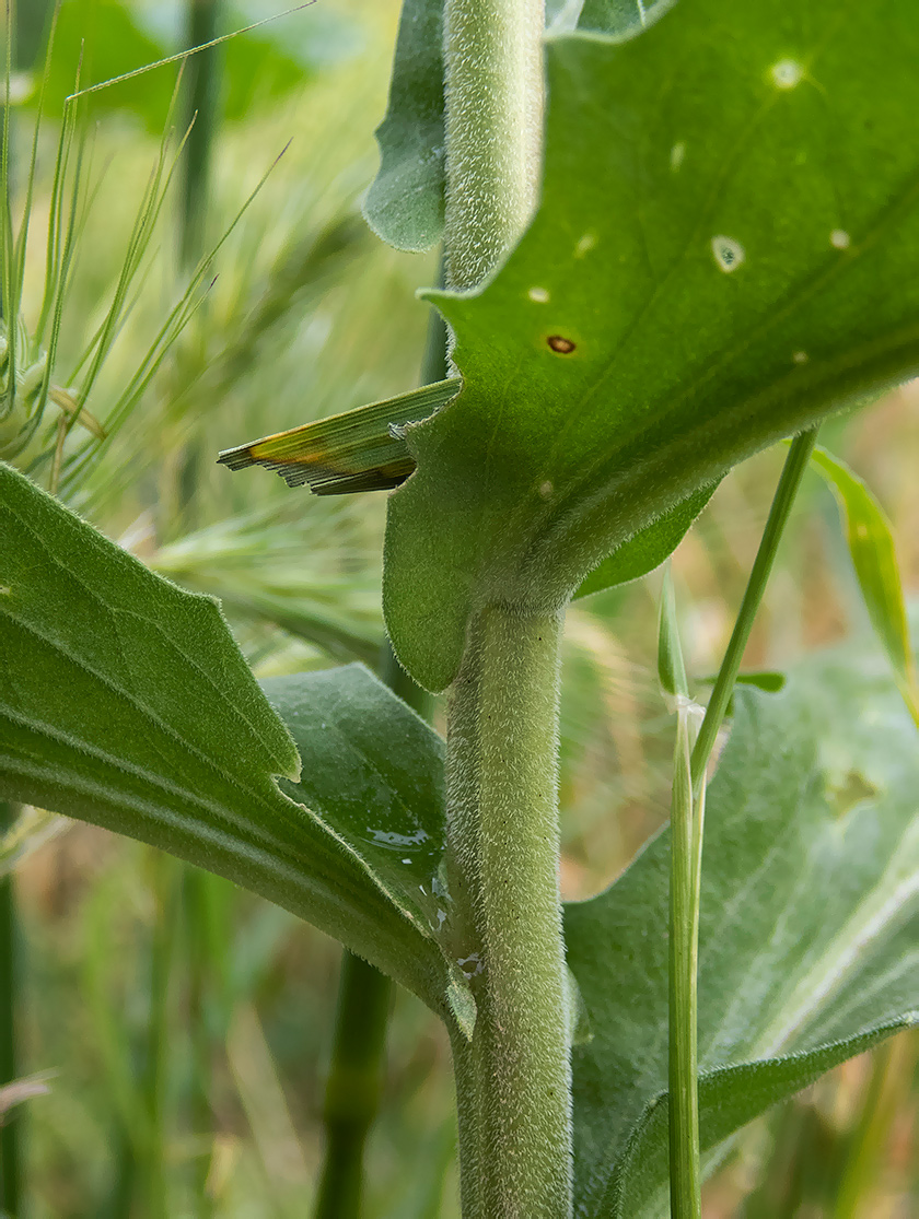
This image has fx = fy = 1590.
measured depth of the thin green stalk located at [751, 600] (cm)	15
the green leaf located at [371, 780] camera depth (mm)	167
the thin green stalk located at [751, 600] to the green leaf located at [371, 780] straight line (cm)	4
